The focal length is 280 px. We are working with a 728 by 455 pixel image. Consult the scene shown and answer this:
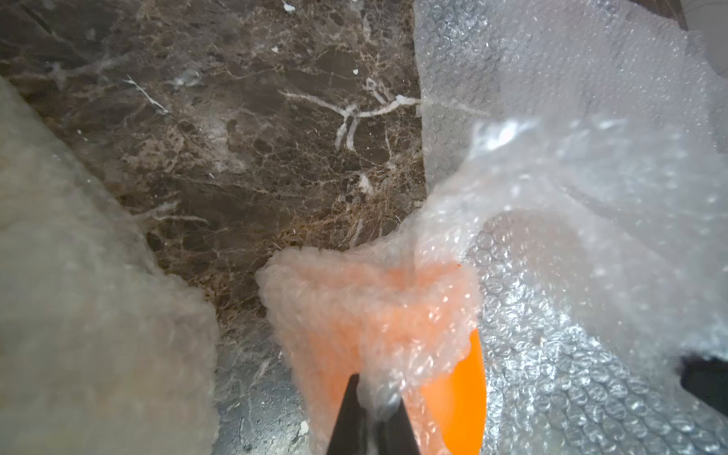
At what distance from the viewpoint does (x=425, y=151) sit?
21.0 cm

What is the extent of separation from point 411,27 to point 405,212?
14.0 cm

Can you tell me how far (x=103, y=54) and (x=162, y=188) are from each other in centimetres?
7.3

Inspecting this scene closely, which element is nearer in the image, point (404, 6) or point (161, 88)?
point (161, 88)

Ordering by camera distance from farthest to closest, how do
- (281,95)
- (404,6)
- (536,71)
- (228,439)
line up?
(536,71) → (404,6) → (281,95) → (228,439)

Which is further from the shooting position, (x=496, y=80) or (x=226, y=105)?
(x=496, y=80)

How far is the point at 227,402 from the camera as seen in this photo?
154 millimetres

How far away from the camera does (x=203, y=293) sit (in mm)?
156

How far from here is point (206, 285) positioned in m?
0.16

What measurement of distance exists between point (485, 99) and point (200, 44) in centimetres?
20.9

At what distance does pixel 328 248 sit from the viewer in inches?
7.13

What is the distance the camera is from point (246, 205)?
0.552ft

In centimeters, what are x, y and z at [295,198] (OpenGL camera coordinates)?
(-4.4, 1.7, -17.8)

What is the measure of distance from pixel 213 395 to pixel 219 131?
14.1 cm

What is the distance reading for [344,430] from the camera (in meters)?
0.07

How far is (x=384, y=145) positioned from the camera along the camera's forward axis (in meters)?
0.20

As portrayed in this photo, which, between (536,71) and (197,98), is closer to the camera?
(197,98)

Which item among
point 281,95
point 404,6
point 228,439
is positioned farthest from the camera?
point 404,6

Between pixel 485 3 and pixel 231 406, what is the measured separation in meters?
0.33

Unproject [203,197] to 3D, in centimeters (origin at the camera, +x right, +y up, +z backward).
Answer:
(-9.2, 1.6, -16.1)

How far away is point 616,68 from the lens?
277 millimetres

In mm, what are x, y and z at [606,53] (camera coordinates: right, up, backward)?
(241, 162, -272)

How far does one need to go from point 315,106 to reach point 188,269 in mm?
122
